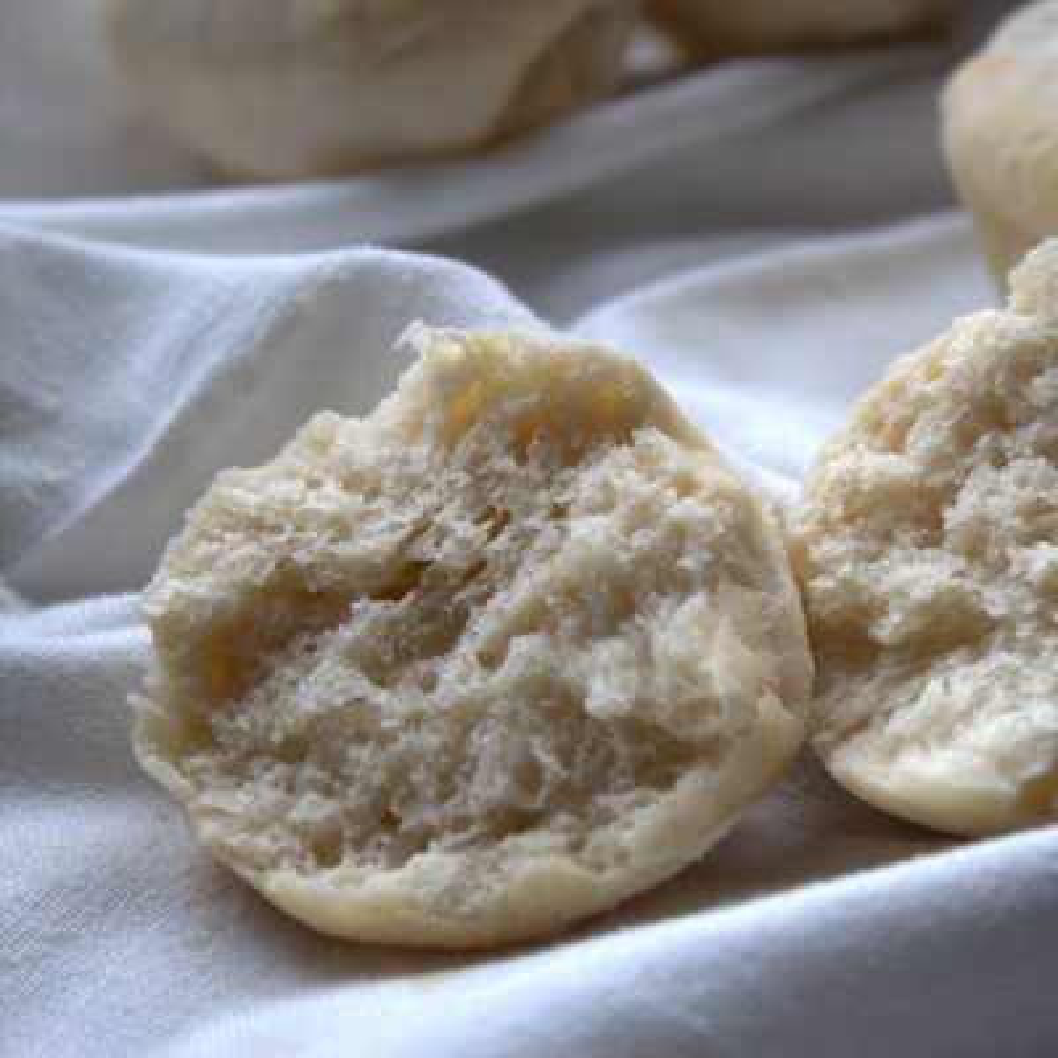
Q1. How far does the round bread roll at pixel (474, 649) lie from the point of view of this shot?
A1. The camera is 10.1 inches from the round bread roll at pixel (474, 649).

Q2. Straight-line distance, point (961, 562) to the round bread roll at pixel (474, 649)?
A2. About 1.8 inches, straight-line.

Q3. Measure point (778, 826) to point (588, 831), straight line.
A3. That's roughly 0.9 inches.

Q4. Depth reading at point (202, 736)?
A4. Estimated at 10.2 inches.

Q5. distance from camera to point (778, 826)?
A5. Close to 10.2 inches.

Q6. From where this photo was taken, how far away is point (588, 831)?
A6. 9.7 inches.

